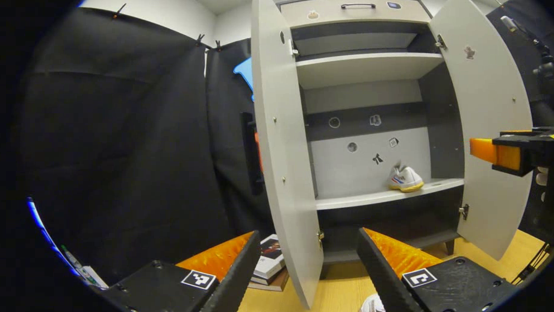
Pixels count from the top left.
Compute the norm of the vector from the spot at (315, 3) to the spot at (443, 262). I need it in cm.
72.6 cm

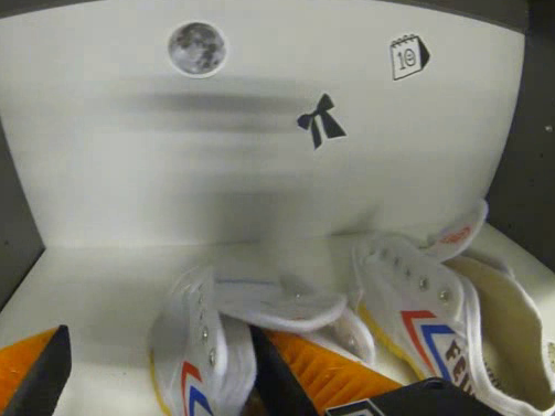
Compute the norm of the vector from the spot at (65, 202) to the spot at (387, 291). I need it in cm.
24.6 cm

